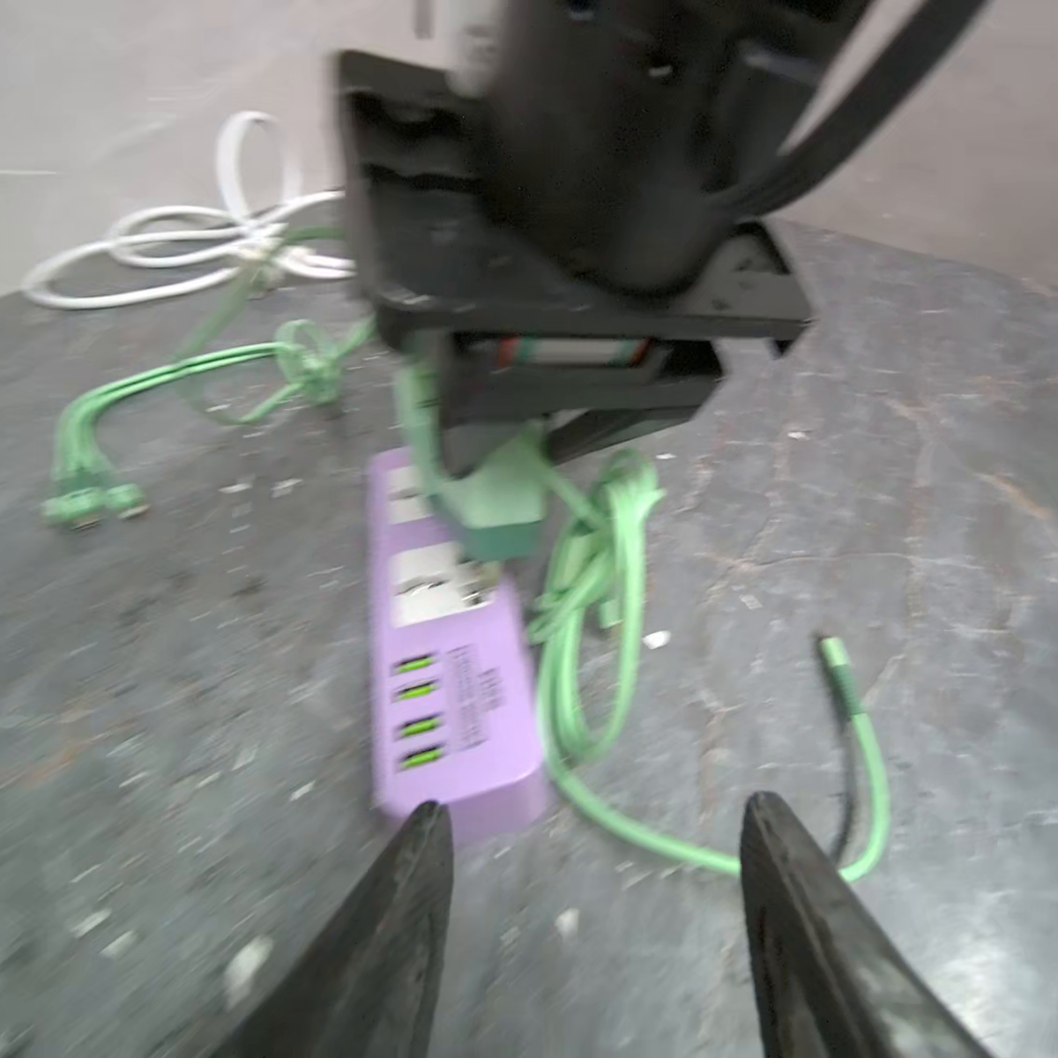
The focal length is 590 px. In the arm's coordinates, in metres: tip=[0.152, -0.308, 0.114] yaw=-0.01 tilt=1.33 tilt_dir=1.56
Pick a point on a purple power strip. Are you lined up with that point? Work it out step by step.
Purple power strip: at (454, 740)
Going straight down, the gripper lands at: (597, 1009)
Offset right in the picture: about -0.043 m
Offset up in the picture: about 0.056 m
Picture right, in the arm's axes = (cos(yaw), sin(yaw)) = (cos(-0.01), sin(-0.01)) = (1.000, -0.010)
Picture up, in the arm's axes = (-sin(yaw), cos(yaw)) = (0.010, 1.000)
Move = offset right * picture right + offset up * picture up = -0.043 * (1.000, -0.010) + 0.056 * (0.010, 1.000) = (-0.042, 0.056) m
Target = tip + move = (0.152, -0.308) + (-0.042, 0.056) = (0.110, -0.252) m
Distance to move = sqrt((-0.042)^2 + 0.056^2) = 0.070 m
Lined up (within 0.02 m)? 0.070 >= 0.02, so no
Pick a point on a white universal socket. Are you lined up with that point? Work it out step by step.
White universal socket: at (443, 585)
Going straight down, the gripper lands at: (597, 1009)
Offset right in the picture: about -0.057 m
Offset up in the picture: about 0.112 m
Picture right, in the arm's axes = (cos(yaw), sin(yaw)) = (cos(-0.01), sin(-0.01)) = (1.000, -0.010)
Picture up, in the arm's axes = (-sin(yaw), cos(yaw)) = (0.010, 1.000)
Move = offset right * picture right + offset up * picture up = -0.057 * (1.000, -0.010) + 0.112 * (0.010, 1.000) = (-0.056, 0.113) m
Target = tip + move = (0.152, -0.308) + (-0.056, 0.113) = (0.096, -0.195) m
Distance to move = sqrt((-0.056)^2 + 0.113^2) = 0.126 m
Lined up (within 0.02 m)? 0.126 >= 0.02, so no
